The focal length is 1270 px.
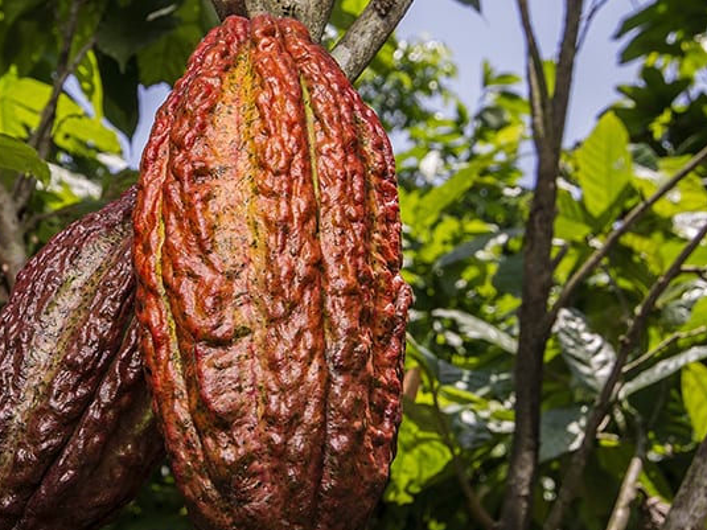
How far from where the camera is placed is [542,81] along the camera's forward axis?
1.59 meters

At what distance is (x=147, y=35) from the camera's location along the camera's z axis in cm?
142

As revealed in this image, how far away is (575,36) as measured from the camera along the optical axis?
153cm

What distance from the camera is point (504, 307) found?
9.03 feet

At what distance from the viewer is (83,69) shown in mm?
1904

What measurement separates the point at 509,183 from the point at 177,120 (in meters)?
2.13

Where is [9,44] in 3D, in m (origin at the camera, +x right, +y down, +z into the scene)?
(-0.44, -0.29, 1.64)

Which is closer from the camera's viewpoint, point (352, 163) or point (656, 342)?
point (352, 163)

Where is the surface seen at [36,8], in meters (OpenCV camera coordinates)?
(-0.40, -0.32, 1.59)

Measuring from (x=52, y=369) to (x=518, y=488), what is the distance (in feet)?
2.61

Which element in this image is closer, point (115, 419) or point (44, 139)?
point (115, 419)

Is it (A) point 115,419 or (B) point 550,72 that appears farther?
(B) point 550,72

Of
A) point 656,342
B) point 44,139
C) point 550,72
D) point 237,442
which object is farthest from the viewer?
point 550,72

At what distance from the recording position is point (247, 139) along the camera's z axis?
654 mm

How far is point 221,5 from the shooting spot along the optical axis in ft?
2.42

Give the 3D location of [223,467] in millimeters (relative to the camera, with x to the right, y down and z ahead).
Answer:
(-61, 95, 594)

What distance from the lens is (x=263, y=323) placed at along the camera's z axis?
0.61 meters

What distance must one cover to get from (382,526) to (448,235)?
73 cm

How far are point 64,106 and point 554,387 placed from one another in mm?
857

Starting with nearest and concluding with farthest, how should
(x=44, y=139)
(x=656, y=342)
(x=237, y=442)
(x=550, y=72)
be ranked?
1. (x=237, y=442)
2. (x=44, y=139)
3. (x=656, y=342)
4. (x=550, y=72)

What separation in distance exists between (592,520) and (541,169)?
2.34 feet

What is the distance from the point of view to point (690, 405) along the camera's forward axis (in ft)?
5.74

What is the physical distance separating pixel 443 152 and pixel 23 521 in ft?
9.05
